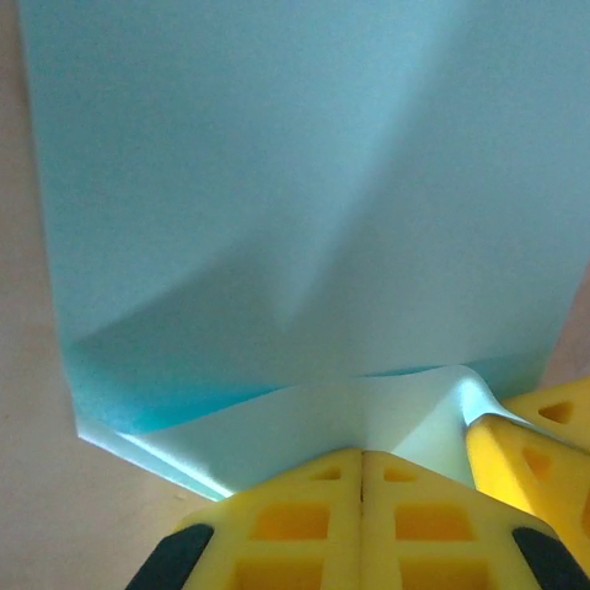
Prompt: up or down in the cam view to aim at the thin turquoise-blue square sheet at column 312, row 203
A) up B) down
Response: A) up

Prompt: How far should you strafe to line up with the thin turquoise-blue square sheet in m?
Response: left by 0.007m

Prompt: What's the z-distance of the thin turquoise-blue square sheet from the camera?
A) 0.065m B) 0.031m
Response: A) 0.065m

